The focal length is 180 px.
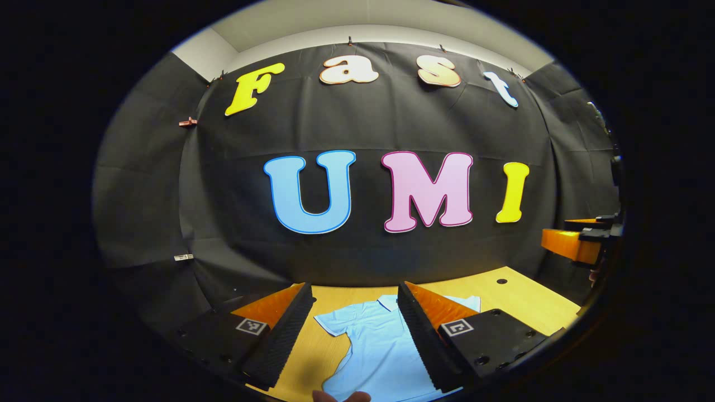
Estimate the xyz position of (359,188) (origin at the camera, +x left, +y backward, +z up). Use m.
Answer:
(-0.011, -0.596, 0.063)

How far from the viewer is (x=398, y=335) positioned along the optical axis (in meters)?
0.37

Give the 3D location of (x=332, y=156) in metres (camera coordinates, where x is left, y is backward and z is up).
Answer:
(0.081, -0.571, 0.185)

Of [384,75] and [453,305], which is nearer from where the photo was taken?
[453,305]

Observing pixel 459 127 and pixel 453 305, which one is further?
pixel 459 127

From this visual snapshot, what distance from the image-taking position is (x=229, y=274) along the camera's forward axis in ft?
1.97

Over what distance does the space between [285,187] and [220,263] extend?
1.646 feet

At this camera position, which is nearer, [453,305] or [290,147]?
[453,305]

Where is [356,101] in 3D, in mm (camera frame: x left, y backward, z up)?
(-1, -562, 438)

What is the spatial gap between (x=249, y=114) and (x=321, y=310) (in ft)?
3.01

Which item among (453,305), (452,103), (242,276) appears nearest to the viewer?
(453,305)

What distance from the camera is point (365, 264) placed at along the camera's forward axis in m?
0.67

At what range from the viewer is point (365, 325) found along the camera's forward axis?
17.71 inches

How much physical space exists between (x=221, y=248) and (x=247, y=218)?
0.739 ft

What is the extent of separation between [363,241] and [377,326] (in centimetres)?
34.9

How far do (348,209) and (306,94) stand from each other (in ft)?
1.76

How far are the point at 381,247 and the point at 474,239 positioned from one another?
0.40m

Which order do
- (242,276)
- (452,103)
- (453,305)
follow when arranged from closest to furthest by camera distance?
(453,305) < (452,103) < (242,276)

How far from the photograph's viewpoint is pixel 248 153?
0.57m

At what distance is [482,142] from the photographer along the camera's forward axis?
0.54 meters

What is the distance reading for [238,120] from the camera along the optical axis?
544mm

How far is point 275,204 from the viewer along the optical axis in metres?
0.61

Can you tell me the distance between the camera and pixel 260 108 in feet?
1.78
